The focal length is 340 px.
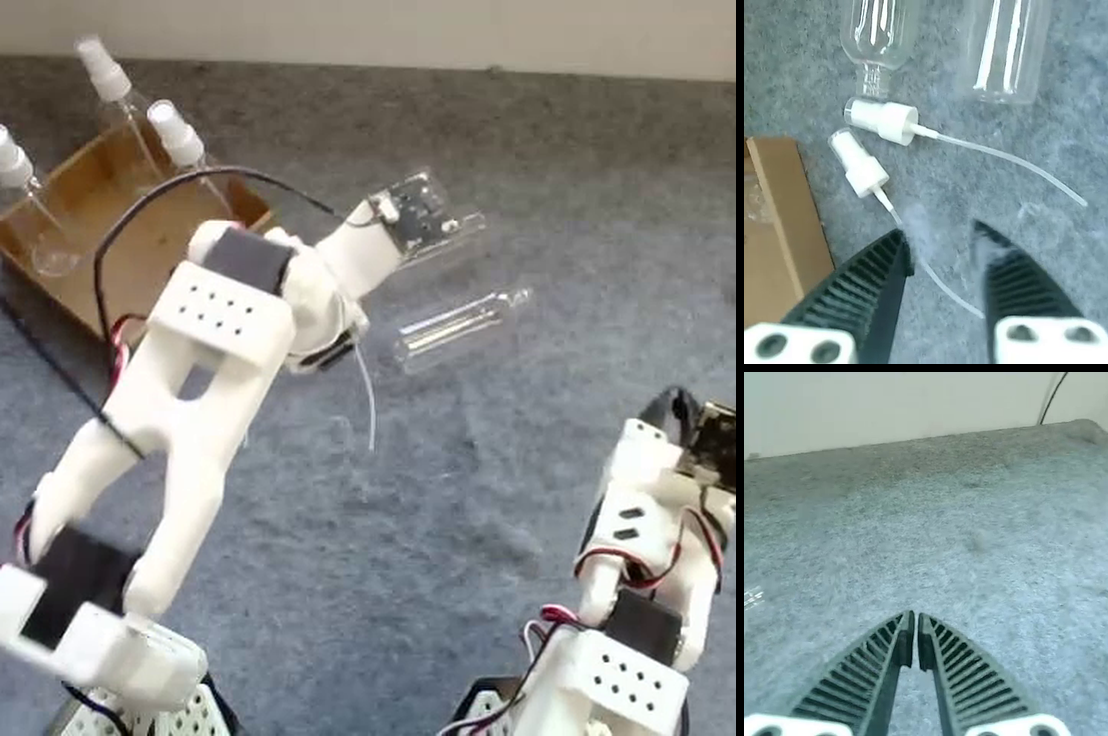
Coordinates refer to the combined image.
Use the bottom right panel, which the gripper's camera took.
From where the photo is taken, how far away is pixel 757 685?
202mm

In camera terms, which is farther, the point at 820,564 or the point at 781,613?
the point at 820,564

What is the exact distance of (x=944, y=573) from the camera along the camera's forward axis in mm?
271

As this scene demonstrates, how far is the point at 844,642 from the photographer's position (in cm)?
22.3

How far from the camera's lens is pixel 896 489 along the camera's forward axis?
360 millimetres

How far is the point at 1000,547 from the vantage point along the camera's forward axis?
11.66 inches

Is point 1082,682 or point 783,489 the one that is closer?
point 1082,682

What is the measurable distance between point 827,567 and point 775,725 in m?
0.210

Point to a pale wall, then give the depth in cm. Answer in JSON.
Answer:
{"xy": [877, 402], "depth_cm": 41.0}

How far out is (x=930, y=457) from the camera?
41.5cm

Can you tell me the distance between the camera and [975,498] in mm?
351

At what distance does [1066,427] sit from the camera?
1.636ft

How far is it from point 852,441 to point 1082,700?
37.1 centimetres

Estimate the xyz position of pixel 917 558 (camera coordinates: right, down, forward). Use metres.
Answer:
(-0.007, 0.004, 0.283)

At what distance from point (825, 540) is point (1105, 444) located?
15.47 inches

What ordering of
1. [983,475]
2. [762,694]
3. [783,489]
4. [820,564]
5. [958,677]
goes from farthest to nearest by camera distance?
[983,475]
[783,489]
[820,564]
[762,694]
[958,677]

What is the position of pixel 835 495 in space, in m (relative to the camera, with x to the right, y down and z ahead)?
(-0.091, -0.058, 0.349)

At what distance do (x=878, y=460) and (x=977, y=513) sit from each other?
145 millimetres
